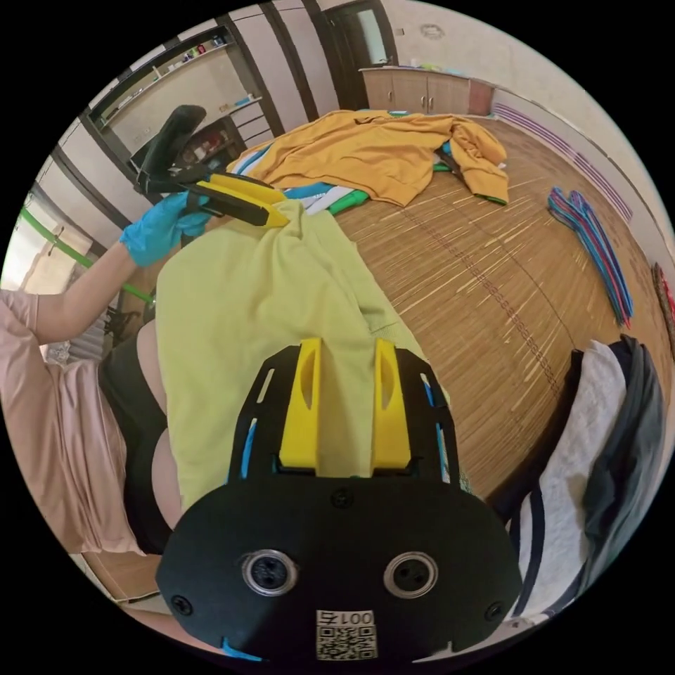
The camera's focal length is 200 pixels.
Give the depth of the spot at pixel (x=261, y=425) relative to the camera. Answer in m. 0.069 metres.
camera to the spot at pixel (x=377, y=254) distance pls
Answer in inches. 10.0 inches.
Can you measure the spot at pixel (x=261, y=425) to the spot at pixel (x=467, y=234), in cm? 35.6 centimetres.
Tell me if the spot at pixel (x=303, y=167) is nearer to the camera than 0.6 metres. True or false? True.
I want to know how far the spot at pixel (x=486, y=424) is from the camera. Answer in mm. 170 millimetres.
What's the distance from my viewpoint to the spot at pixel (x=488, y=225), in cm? 24.6 centimetres.
